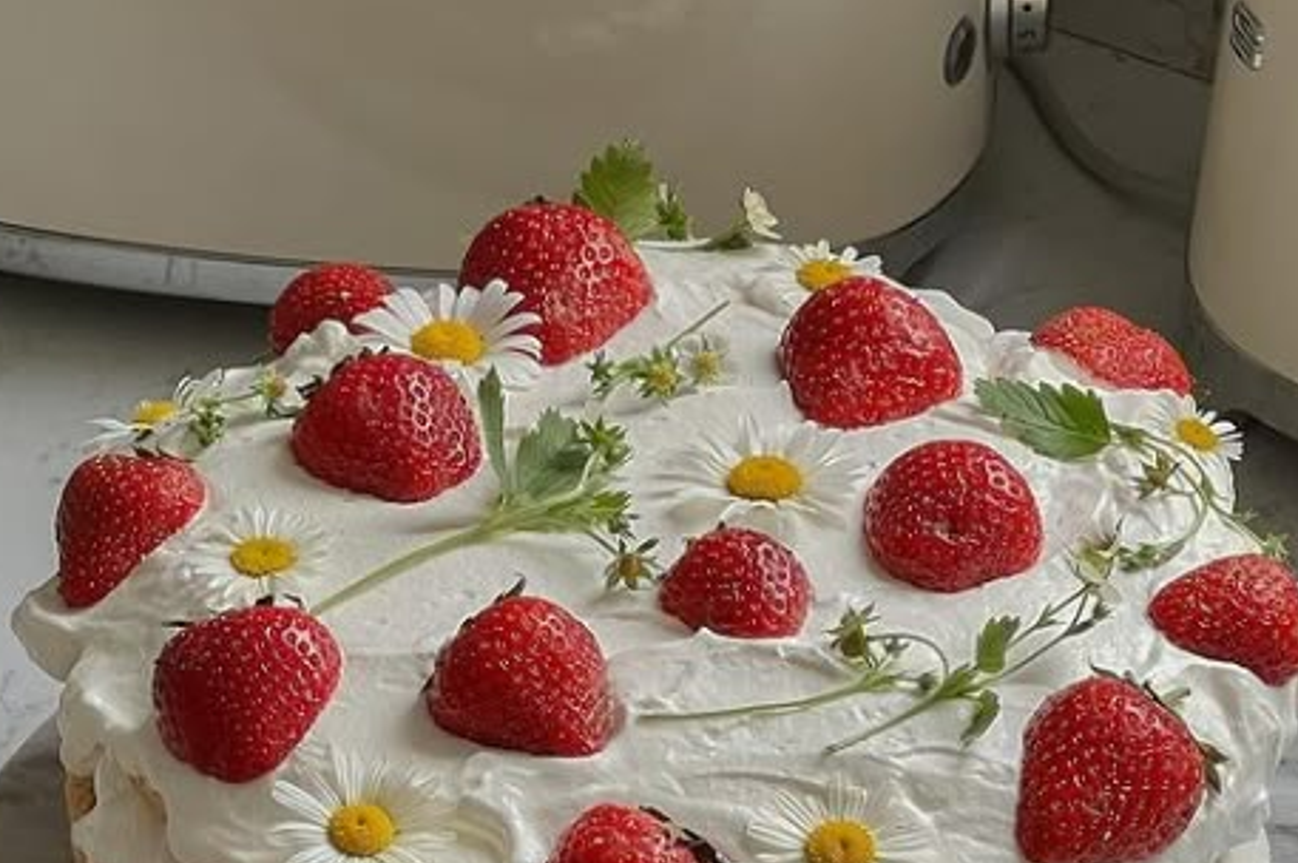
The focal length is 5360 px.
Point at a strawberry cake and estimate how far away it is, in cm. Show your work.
Pixel: (677, 773)
Edge pixels: (63, 739), (1256, 807)
Size in the image = sqrt((1256 - 63)^2 + (807 - 739)^2) = 1195 px
True size: about 21.1 cm
Distance = focal length * true size / size in the image = 5360 * 21.1 / 1195 = 94.6 cm
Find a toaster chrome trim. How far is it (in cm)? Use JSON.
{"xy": [103, 262], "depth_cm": 118.2}
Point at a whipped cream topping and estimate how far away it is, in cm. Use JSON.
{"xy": [688, 679], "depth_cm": 93.6}
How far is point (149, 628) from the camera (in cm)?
95.5
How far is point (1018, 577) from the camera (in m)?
0.963
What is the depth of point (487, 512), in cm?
97.4
